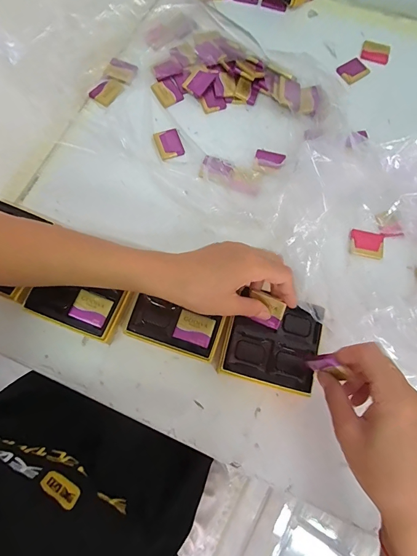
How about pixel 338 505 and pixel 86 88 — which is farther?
pixel 86 88

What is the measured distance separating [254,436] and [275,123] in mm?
394

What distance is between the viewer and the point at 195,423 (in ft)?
1.174

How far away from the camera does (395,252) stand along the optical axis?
41.8 centimetres

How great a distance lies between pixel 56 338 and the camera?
37.6 cm

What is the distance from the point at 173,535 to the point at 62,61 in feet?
1.990

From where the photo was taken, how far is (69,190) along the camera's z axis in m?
0.435

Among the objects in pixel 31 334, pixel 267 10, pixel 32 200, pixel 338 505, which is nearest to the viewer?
pixel 338 505

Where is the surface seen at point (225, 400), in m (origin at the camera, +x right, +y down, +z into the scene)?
(0.018, 0.130, 0.365)

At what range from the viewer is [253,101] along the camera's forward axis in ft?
1.565

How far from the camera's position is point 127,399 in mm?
362

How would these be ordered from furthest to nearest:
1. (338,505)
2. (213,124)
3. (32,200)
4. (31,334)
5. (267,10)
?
(267,10), (213,124), (32,200), (31,334), (338,505)

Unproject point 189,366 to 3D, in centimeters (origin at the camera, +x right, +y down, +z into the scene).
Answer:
(-2.1, 9.7, 37.4)

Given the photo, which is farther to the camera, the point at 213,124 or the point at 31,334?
the point at 213,124

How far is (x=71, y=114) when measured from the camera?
18.33 inches

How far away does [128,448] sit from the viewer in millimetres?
439

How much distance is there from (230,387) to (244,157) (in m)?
0.289

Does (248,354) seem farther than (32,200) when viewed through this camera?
No

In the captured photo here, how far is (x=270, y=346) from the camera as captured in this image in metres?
0.362

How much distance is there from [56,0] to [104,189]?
22.3 centimetres

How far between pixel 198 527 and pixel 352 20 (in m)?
0.814

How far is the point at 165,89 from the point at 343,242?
12.58 inches

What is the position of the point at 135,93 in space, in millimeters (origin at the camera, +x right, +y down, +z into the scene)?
(-102, -259, 478)
